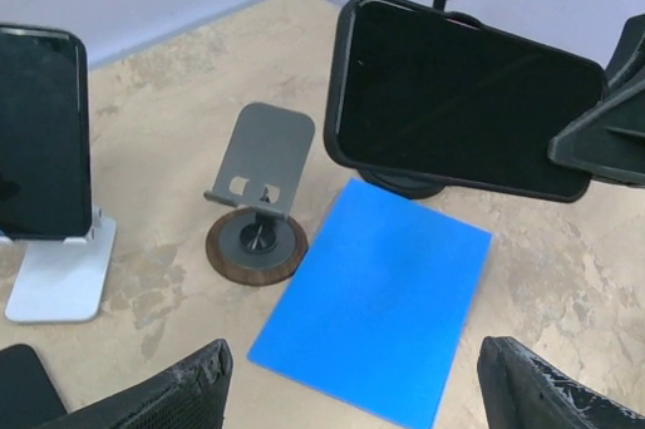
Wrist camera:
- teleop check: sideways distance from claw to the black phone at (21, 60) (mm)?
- Left: 252 millimeters.
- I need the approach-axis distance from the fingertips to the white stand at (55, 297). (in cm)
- 18.6 centimeters.
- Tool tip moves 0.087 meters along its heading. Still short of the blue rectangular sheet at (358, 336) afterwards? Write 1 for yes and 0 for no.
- 1
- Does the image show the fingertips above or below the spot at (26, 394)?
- Above.
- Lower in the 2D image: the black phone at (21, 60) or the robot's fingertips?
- The robot's fingertips.
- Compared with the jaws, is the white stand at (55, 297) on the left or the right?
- Left.
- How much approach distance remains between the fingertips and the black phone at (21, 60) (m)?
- 0.272 meters.
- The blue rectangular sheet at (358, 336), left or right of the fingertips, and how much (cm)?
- Left: 2.4 centimeters.
